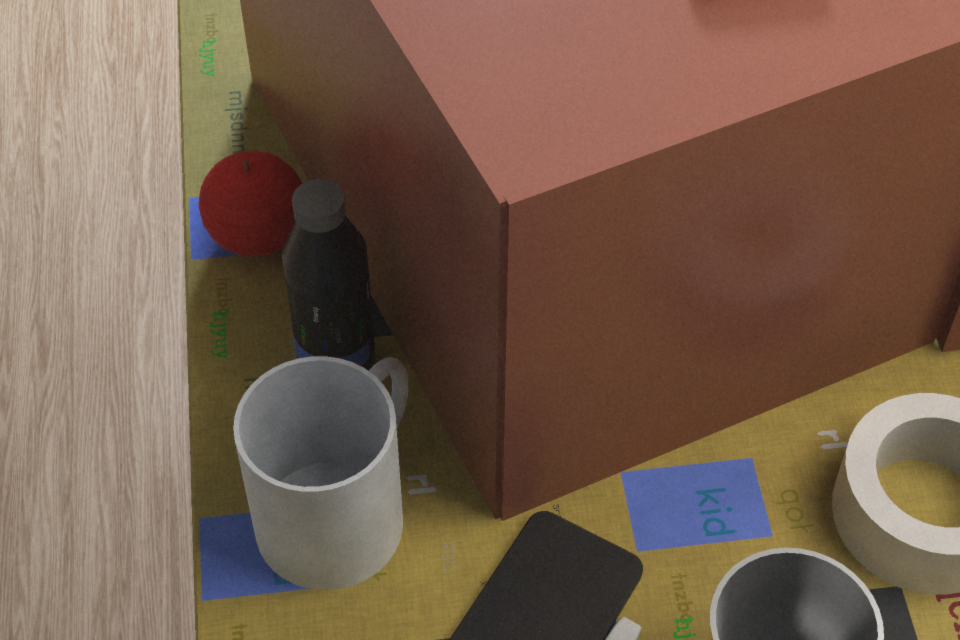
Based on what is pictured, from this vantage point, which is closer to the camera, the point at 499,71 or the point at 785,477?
the point at 499,71

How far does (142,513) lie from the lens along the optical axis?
1.81 meters

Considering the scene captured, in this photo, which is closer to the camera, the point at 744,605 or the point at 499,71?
the point at 499,71

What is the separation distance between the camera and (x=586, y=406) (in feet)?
3.17

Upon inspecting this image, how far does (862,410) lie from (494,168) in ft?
1.25

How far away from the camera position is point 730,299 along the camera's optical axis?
3.106 ft

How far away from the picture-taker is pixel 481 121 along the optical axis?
0.82 m

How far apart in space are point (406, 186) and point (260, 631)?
0.27 meters

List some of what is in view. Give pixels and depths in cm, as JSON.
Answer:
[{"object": "mug", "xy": [321, 446], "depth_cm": 103.0}]

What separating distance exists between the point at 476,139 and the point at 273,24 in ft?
1.13

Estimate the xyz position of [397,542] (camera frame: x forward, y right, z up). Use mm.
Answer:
(1010, -50, -134)

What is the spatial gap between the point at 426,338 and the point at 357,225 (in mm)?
110

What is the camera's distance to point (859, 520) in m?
0.98

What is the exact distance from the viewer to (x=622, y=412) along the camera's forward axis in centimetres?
98.9

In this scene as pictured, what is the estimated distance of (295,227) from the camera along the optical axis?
98.6cm

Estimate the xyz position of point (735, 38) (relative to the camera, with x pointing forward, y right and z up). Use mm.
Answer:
(857, 130, 143)

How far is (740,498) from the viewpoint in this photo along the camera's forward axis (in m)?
1.03

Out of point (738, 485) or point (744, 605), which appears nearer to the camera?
point (744, 605)
